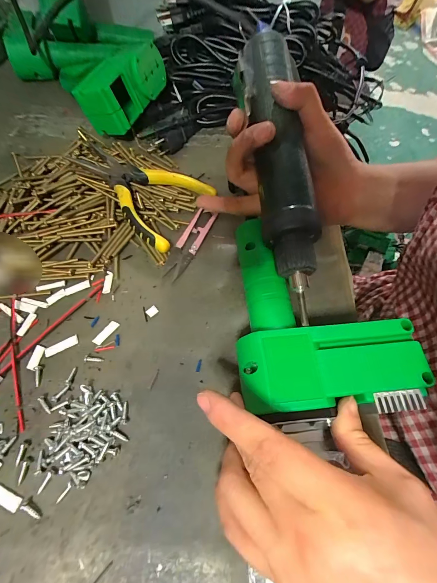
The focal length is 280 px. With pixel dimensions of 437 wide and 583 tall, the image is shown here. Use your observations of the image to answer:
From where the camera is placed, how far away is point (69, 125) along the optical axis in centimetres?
37.7

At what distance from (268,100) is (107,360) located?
238mm

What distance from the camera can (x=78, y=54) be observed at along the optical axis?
423 mm

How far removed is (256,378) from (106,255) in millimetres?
179

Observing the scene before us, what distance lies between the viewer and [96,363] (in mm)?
220

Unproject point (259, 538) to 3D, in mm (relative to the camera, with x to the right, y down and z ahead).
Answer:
(20, 118, 136)

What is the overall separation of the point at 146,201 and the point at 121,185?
0.030 metres

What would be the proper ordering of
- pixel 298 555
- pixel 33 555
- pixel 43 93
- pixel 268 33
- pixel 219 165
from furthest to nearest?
pixel 43 93
pixel 219 165
pixel 268 33
pixel 33 555
pixel 298 555

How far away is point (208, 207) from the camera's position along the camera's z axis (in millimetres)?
238

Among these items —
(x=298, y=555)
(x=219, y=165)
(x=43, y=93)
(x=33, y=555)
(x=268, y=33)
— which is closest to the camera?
(x=298, y=555)

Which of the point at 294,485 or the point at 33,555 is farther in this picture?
the point at 33,555

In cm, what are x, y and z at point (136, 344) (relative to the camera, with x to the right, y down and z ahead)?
(-6.6, 4.3, 23.0)

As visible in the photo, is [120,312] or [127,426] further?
[120,312]

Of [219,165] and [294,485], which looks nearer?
[294,485]

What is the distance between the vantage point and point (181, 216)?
12.00 inches

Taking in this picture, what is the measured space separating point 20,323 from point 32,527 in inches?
5.57

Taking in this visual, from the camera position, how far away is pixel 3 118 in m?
0.376

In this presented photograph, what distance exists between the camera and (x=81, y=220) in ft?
0.920

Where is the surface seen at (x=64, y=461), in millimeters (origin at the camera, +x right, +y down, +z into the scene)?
(-100, 110, 183)

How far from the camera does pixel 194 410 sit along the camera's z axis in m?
0.206

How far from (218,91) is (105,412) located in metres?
0.408

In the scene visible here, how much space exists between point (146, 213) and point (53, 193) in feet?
0.314

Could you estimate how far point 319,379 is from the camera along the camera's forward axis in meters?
0.174
